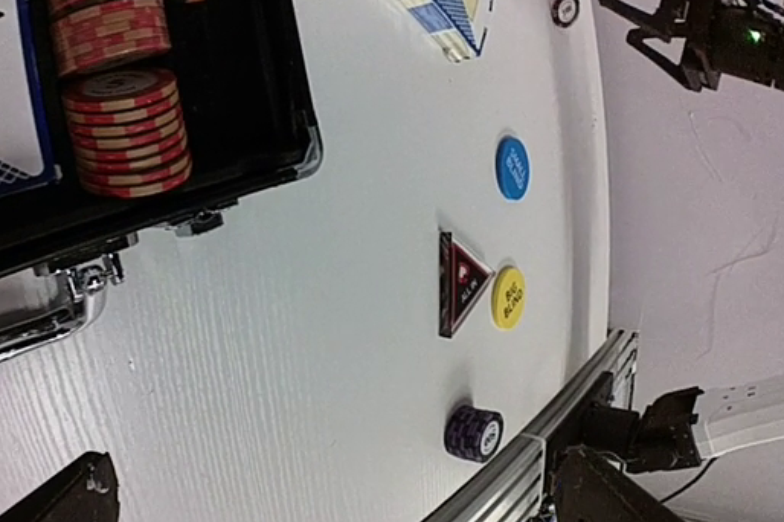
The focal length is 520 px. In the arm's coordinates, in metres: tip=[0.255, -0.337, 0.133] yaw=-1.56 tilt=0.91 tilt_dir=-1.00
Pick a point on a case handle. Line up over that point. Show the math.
Case handle: at (84, 283)
Where the gripper would land: (94, 358)
Gap right in the image ≈ -0.014 m
Gap up in the image ≈ 0.034 m
Image right, in the arm's axes = (cos(yaw), sin(yaw)) = (cos(-1.56), sin(-1.56)) = (0.011, -1.000)
Image up, in the arm's axes = (-sin(yaw), cos(yaw)) = (1.000, 0.011)
Move = gap right * image right + gap up * image up = -0.014 * (0.011, -1.000) + 0.034 * (1.000, 0.011) = (0.034, 0.014) m
New position = tip + move = (0.255, -0.337) + (0.034, 0.014) = (0.289, -0.323) m
Length of the move = sqrt(0.034^2 + 0.014^2) = 0.037 m
Already lined up (within 0.02 m)? 0.037 >= 0.02, so no
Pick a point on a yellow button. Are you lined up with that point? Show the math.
Yellow button: at (511, 284)
Where the gripper would land: (94, 358)
Gap right in the image ≈ 0.319 m
Gap up in the image ≈ 0.002 m
Image right, in the arm's axes = (cos(yaw), sin(yaw)) = (cos(-1.56), sin(-1.56)) = (0.011, -1.000)
Image up, in the arm's axes = (-sin(yaw), cos(yaw)) = (1.000, 0.011)
Move = gap right * image right + gap up * image up = 0.319 * (0.011, -1.000) + 0.002 * (1.000, 0.011) = (0.006, -0.319) m
New position = tip + move = (0.255, -0.337) + (0.006, -0.319) = (0.261, -0.656) m
Length of the move = sqrt(0.006^2 + (-0.319)^2) = 0.319 m
Lined up (within 0.02 m)? 0.319 >= 0.02, so no
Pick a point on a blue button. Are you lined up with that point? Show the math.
Blue button: at (511, 153)
Where the gripper would land: (94, 358)
Gap right in the image ≈ 0.316 m
Gap up in the image ≈ 0.106 m
Image right, in the arm's axes = (cos(yaw), sin(yaw)) = (cos(-1.56), sin(-1.56)) = (0.011, -1.000)
Image up, in the arm's axes = (-sin(yaw), cos(yaw)) = (1.000, 0.011)
Move = gap right * image right + gap up * image up = 0.316 * (0.011, -1.000) + 0.106 * (1.000, 0.011) = (0.109, -0.315) m
New position = tip + move = (0.255, -0.337) + (0.109, -0.315) = (0.364, -0.652) m
Length of the move = sqrt(0.109^2 + (-0.315)^2) = 0.333 m
Lined up (within 0.02 m)? 0.333 >= 0.02, so no
